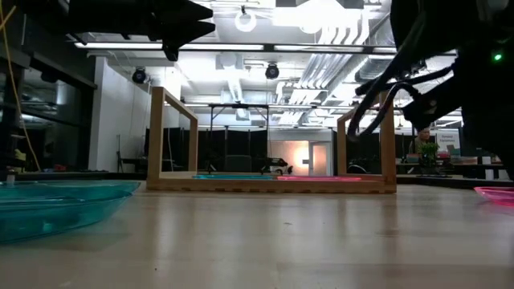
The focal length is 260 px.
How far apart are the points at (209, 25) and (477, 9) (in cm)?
35.7
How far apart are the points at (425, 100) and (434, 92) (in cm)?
1.7
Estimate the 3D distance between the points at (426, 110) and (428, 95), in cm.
1.5
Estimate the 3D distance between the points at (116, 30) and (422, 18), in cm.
41.1
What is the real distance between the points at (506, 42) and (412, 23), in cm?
8.8
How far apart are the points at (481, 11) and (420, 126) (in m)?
0.12
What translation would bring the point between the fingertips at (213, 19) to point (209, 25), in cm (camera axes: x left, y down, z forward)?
0.9, 0.3, 1.4
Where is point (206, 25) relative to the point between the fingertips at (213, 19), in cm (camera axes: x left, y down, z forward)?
1.3, 0.3, 1.4
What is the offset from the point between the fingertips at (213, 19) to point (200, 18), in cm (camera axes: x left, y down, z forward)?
1.6, 0.7, -2.0
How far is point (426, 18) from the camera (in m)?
0.19
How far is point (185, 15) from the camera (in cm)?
38.4
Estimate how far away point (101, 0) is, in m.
0.38
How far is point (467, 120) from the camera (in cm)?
19.7
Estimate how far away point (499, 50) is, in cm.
21.9
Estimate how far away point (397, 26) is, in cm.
21.0
